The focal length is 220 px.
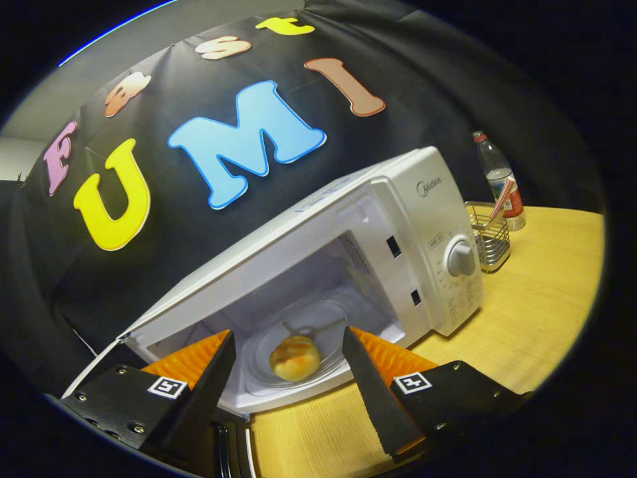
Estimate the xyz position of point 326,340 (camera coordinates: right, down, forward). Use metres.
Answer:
(0.016, 0.168, 0.282)

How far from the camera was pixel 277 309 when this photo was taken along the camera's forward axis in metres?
0.404

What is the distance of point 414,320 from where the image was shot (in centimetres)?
22.6

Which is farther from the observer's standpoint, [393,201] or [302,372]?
[302,372]

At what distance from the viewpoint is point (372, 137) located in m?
0.524

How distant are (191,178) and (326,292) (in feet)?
1.465

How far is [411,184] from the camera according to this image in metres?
0.159

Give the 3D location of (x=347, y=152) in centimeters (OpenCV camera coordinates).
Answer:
(8.1, -25.7, 52.1)

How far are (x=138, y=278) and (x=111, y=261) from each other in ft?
0.370

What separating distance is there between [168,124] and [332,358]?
2.382ft

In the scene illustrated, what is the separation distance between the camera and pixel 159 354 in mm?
143

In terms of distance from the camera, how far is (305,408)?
19.6 centimetres

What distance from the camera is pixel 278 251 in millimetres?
157

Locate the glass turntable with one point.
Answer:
(322, 322)

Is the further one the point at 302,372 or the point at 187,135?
the point at 187,135

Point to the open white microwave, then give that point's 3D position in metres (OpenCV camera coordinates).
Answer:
(422, 226), at (0.088, -0.013, 0.167)

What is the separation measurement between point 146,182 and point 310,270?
0.507 meters

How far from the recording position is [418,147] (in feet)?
1.765

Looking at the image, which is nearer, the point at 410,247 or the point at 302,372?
the point at 410,247
